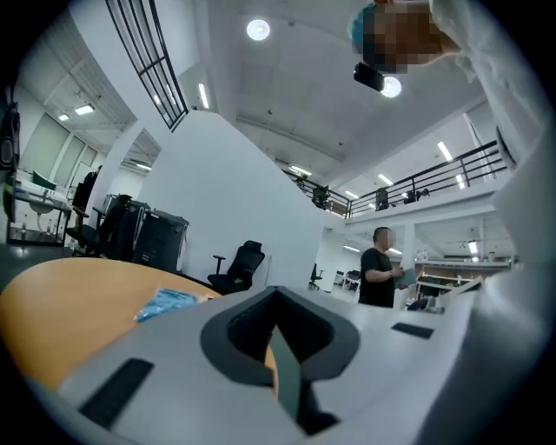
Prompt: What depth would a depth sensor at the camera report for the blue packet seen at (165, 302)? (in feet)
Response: about 1.1 ft

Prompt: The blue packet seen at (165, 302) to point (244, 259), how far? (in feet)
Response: about 5.6 ft

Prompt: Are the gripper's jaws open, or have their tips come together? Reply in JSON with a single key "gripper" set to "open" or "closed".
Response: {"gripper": "closed"}

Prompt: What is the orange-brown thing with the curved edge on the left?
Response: A round table

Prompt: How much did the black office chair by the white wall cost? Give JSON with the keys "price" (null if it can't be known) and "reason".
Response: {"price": null, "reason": "The photo doesn't show what the chair cost."}

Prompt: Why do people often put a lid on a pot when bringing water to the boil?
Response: A lid keeps heat and steam in, so the water boils sooner.

